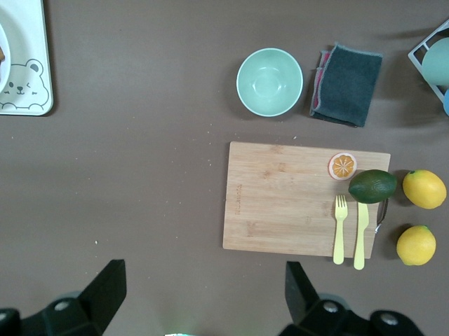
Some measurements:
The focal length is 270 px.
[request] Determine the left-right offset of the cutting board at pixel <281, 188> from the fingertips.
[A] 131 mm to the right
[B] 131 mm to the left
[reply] A
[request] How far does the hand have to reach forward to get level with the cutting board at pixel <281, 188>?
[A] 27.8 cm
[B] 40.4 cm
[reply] B
